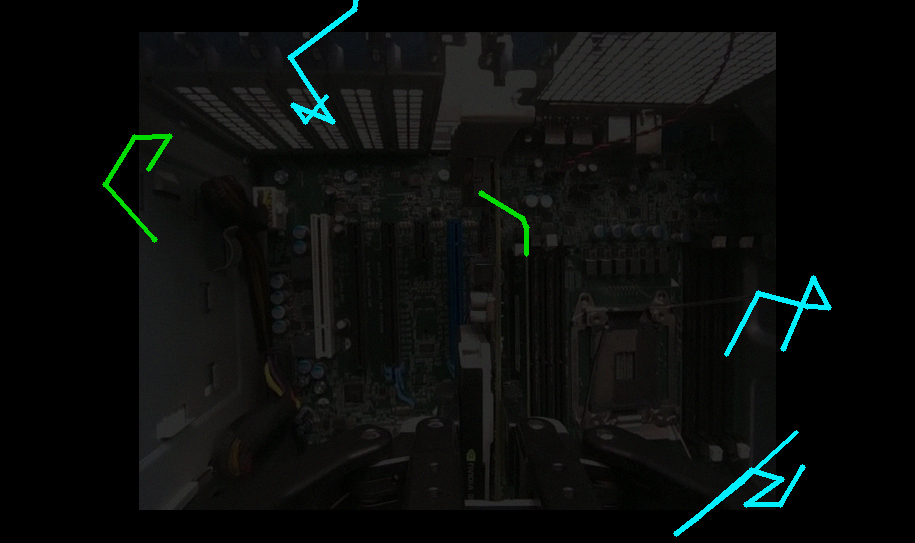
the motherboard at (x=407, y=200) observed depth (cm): 25
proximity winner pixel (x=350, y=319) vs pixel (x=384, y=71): pixel (x=384, y=71)
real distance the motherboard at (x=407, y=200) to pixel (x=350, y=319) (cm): 8
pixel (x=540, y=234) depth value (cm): 26
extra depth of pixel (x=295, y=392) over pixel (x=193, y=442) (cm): 8
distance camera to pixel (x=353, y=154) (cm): 24
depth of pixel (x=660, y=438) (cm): 26
